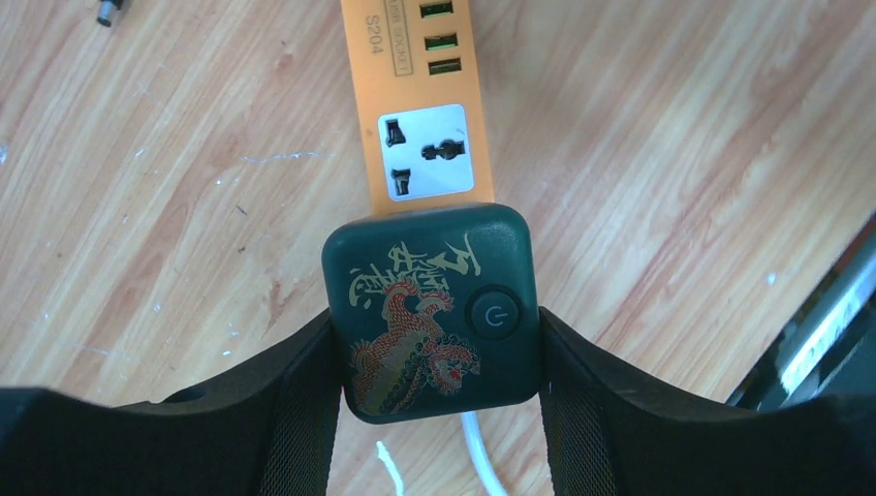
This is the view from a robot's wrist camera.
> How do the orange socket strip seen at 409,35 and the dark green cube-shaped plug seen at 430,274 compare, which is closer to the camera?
It's the dark green cube-shaped plug.
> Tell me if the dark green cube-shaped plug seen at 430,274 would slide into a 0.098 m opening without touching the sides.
yes
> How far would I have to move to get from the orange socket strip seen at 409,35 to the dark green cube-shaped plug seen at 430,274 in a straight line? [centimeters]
approx 9.6 cm
